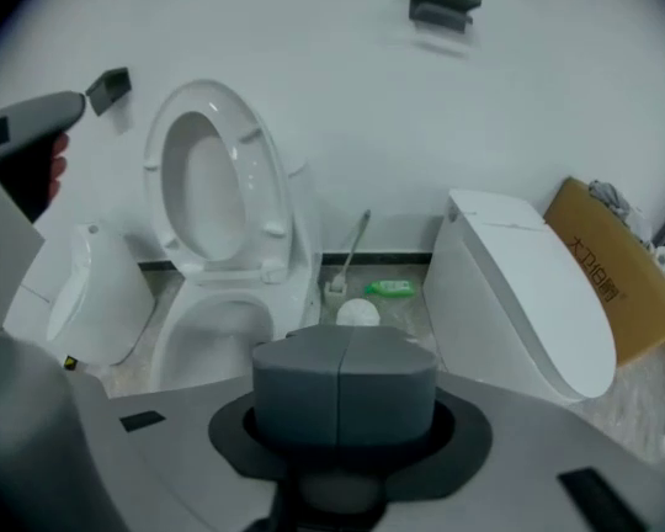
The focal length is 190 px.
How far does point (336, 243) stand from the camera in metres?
0.90

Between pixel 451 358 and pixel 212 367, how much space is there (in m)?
0.81

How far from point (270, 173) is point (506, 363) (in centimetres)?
63.1

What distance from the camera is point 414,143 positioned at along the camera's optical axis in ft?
1.74

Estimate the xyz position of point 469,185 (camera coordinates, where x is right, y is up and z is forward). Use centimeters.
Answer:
(55.2, 33.6, 60.6)

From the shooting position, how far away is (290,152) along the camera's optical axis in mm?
599

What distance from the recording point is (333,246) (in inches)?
36.10

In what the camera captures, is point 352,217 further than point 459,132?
Yes

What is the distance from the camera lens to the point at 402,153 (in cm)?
56.5

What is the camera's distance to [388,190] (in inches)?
26.79

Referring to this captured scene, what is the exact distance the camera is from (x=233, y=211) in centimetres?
40.2

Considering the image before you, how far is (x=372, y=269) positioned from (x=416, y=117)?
2.334 ft

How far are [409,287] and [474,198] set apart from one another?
494mm

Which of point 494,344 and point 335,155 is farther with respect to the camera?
point 335,155

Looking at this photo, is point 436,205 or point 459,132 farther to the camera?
point 436,205

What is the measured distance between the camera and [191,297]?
45.9 cm

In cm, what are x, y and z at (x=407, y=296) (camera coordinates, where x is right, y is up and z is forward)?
(36.1, -14.7, 84.9)

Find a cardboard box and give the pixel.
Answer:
[612, 262]
